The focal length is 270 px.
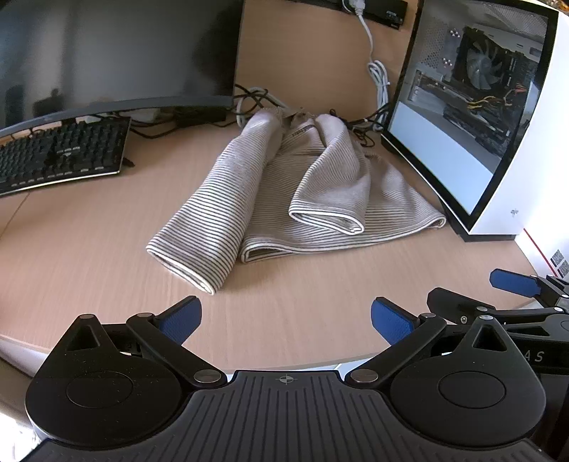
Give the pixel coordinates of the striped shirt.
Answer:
(294,192)

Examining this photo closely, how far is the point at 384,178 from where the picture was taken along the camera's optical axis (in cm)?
42.7

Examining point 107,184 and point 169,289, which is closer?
point 169,289

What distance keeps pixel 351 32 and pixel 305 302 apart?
572 mm

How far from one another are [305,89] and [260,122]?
0.249m

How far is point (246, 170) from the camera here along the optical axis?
12.15 inches

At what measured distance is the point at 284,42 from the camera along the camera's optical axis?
46.4cm

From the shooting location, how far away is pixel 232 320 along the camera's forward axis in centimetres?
22.6

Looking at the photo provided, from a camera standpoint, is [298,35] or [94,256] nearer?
[94,256]

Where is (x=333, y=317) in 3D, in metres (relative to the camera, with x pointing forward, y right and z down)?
(0.244, 0.045, 0.084)

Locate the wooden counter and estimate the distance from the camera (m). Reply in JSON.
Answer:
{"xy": [89, 248], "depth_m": 0.246}

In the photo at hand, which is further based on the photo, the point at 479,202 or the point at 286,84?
the point at 286,84

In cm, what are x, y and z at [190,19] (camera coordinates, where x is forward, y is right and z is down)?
(27.0, -14.0, -30.5)

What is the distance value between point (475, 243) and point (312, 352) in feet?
1.141

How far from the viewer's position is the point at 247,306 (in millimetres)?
239

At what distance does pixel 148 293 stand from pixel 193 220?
0.088 m

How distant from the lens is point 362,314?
0.250 m

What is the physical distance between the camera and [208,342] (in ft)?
0.677

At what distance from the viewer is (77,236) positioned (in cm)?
25.5

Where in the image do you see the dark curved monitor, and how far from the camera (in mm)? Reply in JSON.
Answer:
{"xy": [117, 53], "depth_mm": 271}

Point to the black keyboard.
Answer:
(60, 152)
